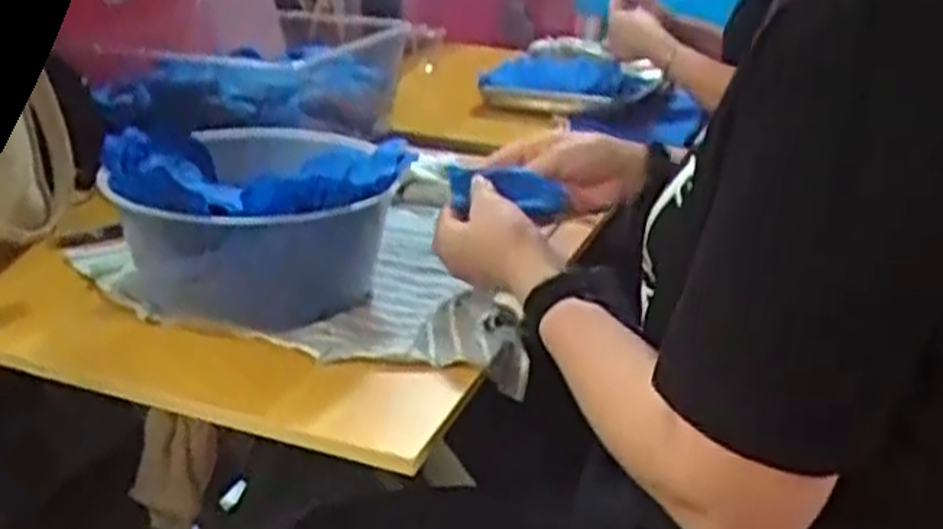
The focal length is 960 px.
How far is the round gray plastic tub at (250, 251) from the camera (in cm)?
77.3
